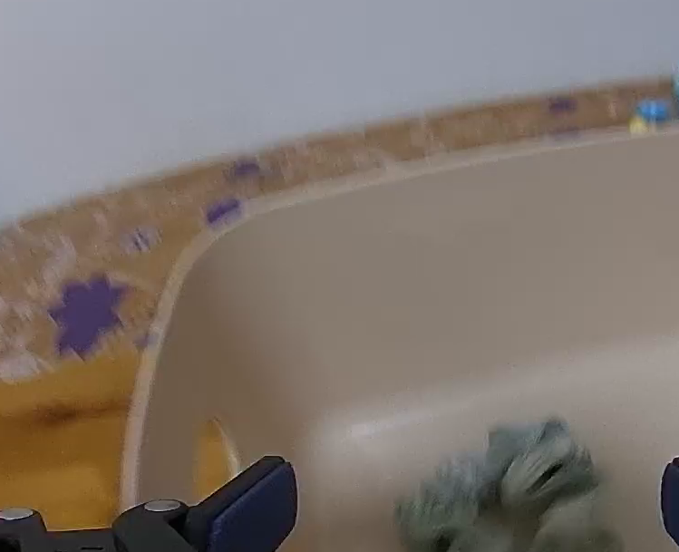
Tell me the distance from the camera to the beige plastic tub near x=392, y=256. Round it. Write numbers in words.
Twenty-five centimetres

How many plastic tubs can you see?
One.

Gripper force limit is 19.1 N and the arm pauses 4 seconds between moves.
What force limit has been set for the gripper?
The gripper force limit is 19.1 N.

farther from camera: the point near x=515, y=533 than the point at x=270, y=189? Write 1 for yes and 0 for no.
0

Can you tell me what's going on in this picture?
A gripper with dark blue fingertips is held over a beige plastic tub containing a crumpled grayish-green item, with a tan surface decorated with purple shapes behind it.

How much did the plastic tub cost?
Can't tell from the photo.

